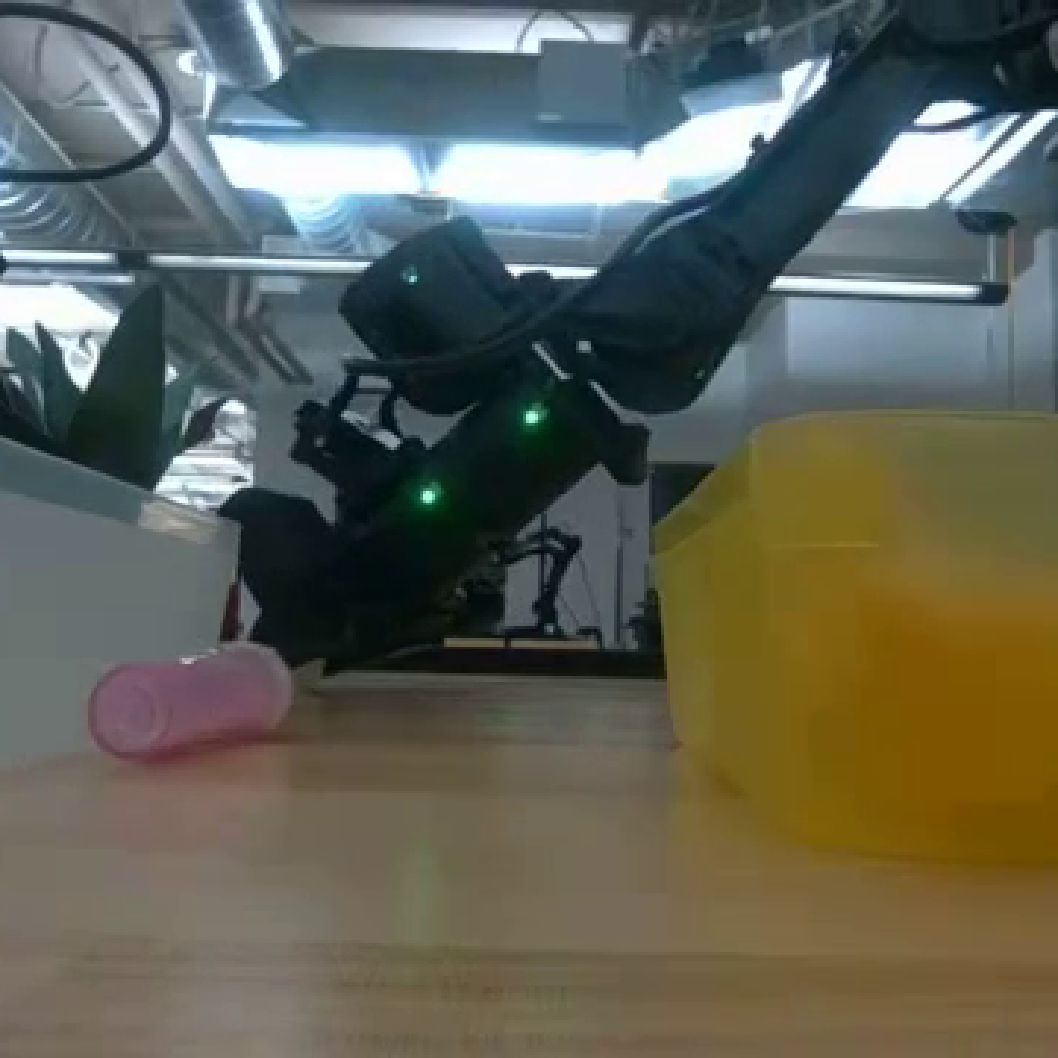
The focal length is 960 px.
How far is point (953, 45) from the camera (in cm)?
40.9
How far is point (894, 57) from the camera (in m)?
0.415
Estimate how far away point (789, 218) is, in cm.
41.5
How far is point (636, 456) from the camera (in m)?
0.425
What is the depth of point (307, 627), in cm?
39.0
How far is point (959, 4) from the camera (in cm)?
40.9
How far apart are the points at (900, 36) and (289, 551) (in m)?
0.341
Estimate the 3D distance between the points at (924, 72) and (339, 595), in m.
0.334
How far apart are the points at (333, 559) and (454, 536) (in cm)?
5.9
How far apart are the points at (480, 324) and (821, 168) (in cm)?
16.2
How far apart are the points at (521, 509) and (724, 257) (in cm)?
14.0
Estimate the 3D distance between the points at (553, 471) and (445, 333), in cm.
7.7
